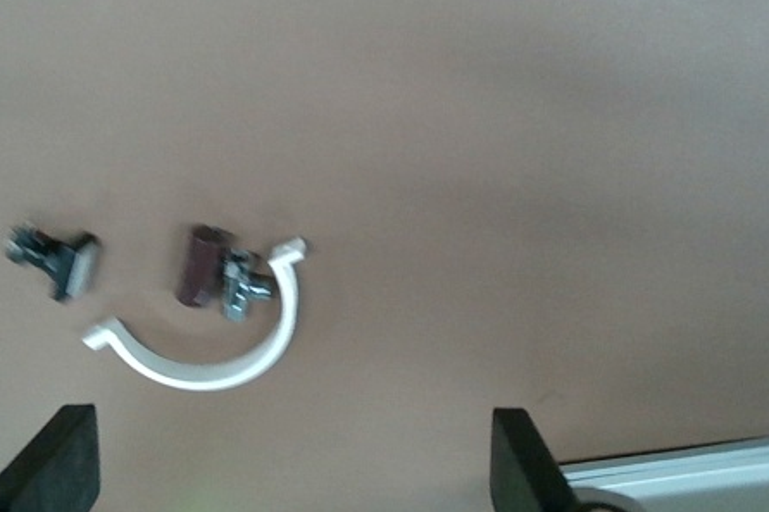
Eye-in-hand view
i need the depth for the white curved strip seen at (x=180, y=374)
Close to 57.0 centimeters.
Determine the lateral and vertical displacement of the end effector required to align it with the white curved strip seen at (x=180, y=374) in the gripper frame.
Move 12.4 centimeters to the left and 12.9 centimeters down.
